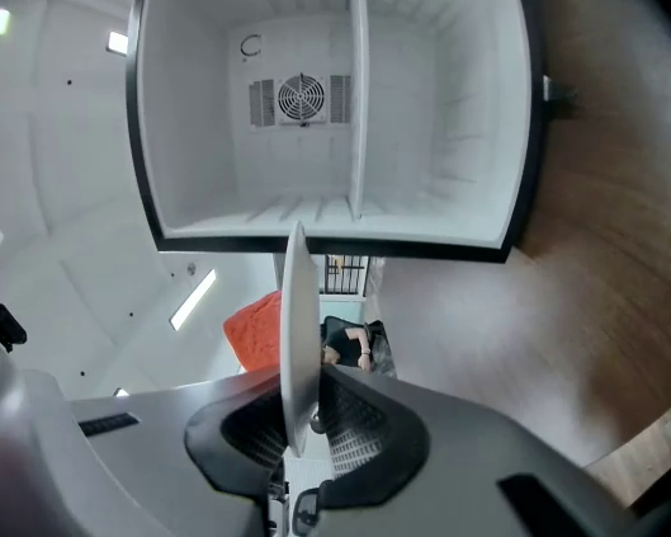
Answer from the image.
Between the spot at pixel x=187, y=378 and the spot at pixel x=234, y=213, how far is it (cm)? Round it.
About 373 cm
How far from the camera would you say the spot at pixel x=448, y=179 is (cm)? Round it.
About 29 cm
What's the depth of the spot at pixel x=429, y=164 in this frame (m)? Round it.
About 0.33 m
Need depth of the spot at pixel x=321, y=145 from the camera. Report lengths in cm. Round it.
About 32 cm
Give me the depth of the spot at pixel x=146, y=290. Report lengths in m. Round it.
About 2.15 m
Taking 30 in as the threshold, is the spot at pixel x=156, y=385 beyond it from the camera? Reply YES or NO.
YES
